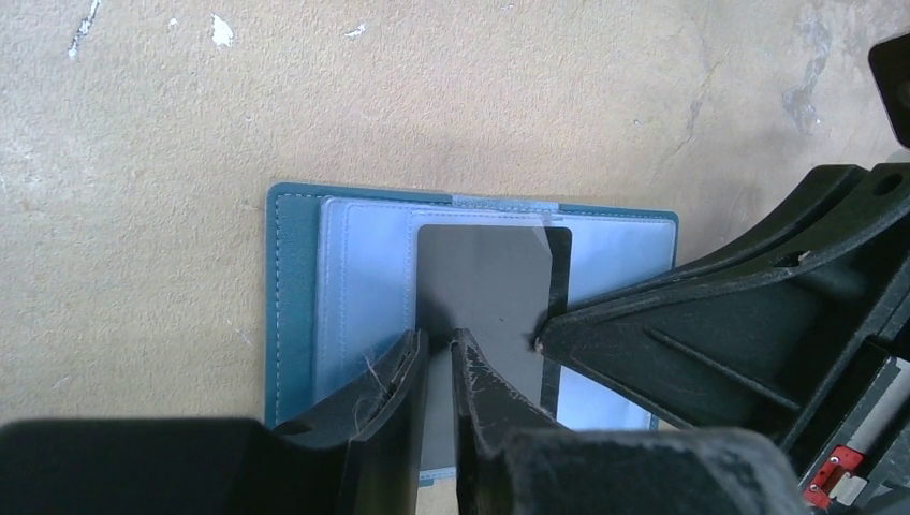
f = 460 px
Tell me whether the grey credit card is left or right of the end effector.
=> Right for the grey credit card.
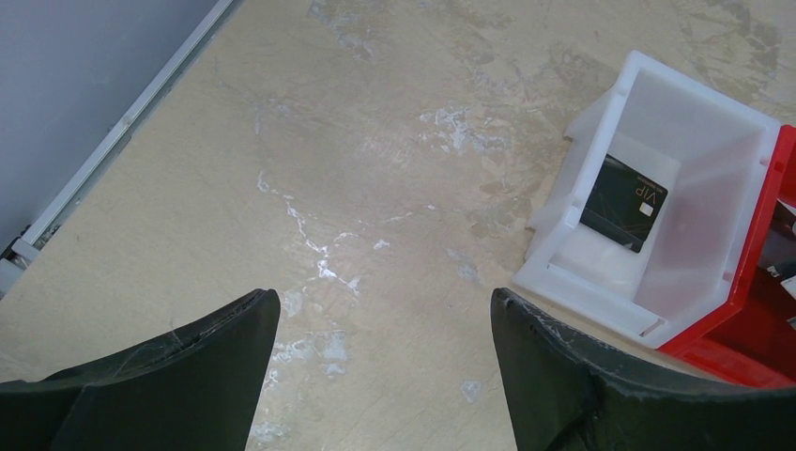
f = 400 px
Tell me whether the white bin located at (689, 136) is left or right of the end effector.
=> Right for the white bin.
